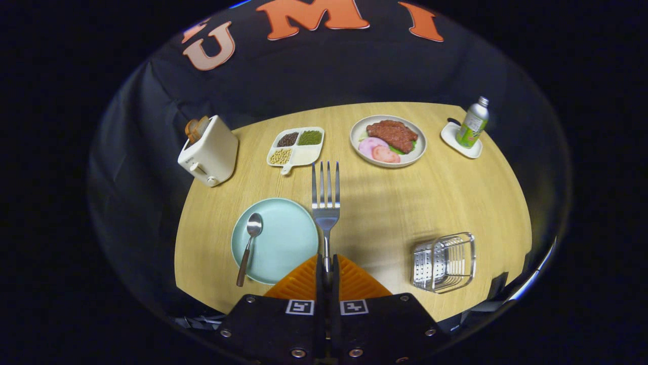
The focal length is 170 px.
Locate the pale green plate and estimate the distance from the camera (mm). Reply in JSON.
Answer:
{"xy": [288, 238], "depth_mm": 330}

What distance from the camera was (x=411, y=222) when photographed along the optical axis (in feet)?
1.00

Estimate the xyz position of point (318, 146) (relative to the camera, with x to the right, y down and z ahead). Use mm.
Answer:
(-28, -135, 451)

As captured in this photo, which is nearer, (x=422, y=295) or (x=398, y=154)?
(x=422, y=295)

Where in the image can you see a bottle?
[472,123]

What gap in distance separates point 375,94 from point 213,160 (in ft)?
2.17

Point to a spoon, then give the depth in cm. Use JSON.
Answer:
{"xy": [249, 243], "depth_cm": 31.1}

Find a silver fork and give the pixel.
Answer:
(325,200)

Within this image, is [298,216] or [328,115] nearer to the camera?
[298,216]

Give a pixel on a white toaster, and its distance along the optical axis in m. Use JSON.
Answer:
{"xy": [210, 151], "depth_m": 0.359}

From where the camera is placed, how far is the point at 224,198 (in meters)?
0.44

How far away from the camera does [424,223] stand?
0.30 metres

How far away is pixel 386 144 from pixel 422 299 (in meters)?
0.43

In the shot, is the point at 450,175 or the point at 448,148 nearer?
the point at 450,175

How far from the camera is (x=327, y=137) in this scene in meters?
0.48

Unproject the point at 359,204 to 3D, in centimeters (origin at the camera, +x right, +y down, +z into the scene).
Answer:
(6.5, 3.7, 35.1)

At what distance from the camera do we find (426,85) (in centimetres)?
47.2

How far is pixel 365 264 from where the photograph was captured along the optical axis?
0.927 ft

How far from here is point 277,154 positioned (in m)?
0.47

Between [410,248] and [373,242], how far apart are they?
0.08 meters

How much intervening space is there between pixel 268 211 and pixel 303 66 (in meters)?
0.60

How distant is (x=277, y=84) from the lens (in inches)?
21.27

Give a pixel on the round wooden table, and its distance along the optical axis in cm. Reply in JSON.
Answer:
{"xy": [385, 213], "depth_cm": 32.8}
